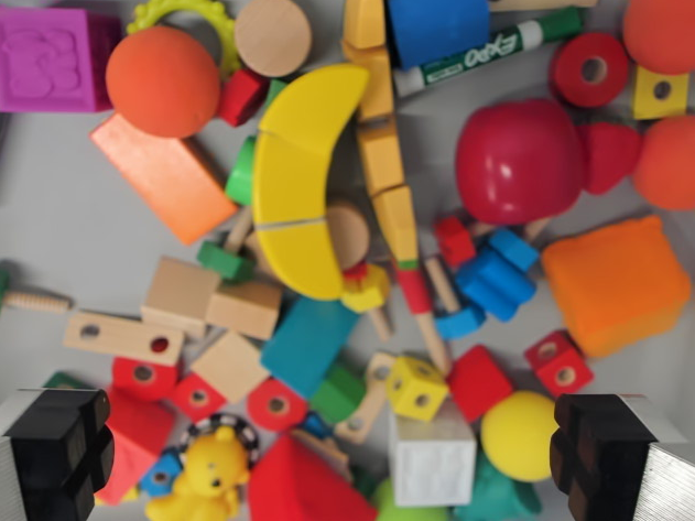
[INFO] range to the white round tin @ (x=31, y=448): no white round tin in this image
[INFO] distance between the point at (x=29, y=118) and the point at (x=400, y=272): 263 mm
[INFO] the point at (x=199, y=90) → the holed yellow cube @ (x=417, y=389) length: 245 mm
